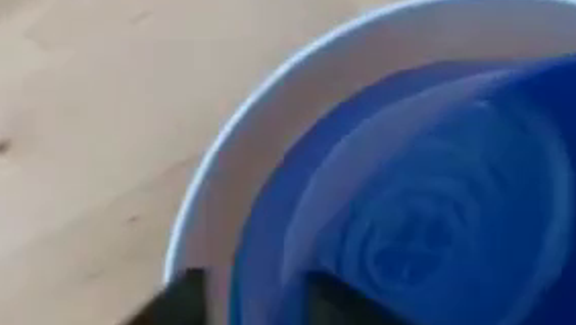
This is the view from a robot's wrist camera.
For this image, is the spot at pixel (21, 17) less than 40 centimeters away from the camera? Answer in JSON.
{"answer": true}

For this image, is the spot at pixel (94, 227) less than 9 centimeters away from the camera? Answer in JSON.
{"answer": false}

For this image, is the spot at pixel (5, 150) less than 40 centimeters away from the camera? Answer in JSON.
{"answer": true}

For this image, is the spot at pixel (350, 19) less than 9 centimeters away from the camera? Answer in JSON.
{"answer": false}

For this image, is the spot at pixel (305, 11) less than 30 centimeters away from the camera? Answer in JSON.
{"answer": true}

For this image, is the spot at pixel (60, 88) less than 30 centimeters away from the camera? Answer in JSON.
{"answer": true}

